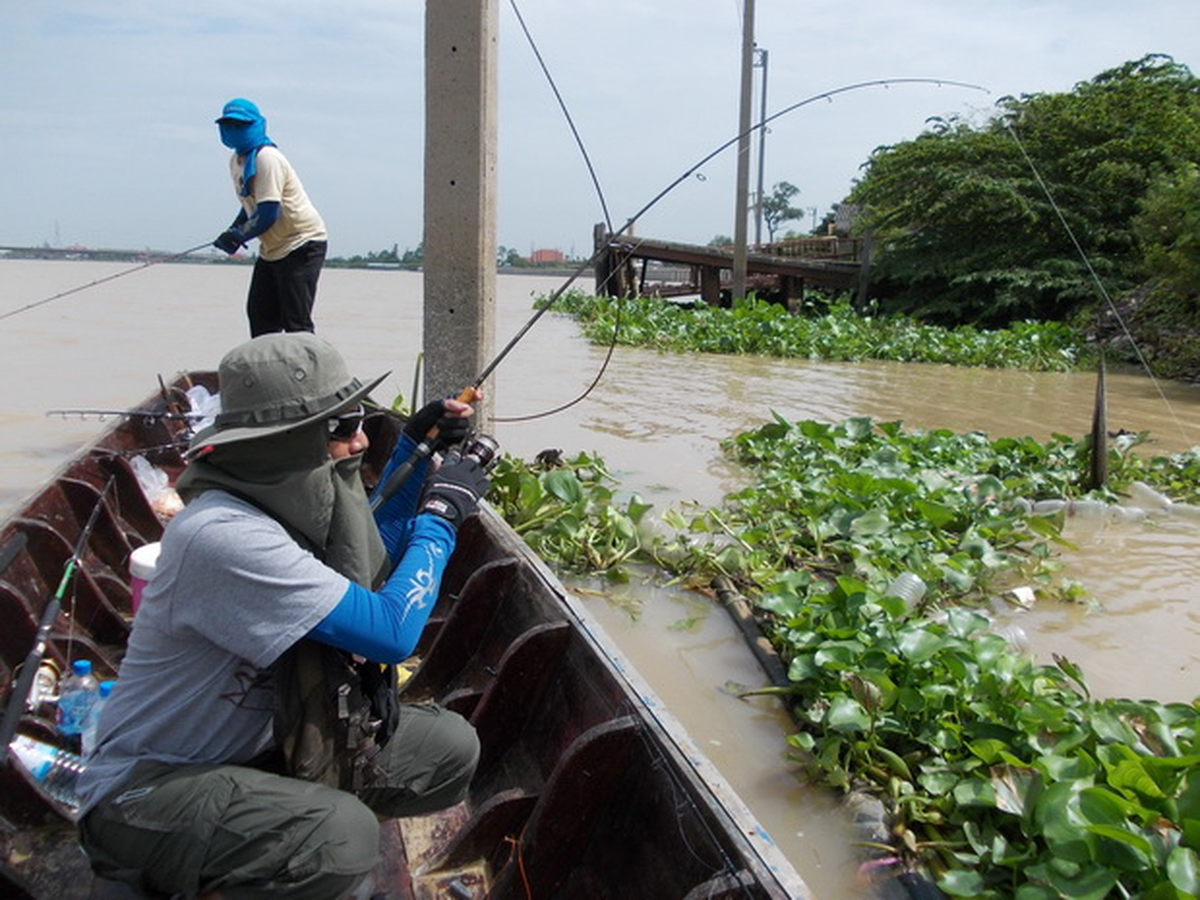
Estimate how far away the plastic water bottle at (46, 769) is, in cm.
260.4
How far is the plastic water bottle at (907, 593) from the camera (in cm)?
431.2
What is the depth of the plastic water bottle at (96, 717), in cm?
278.5
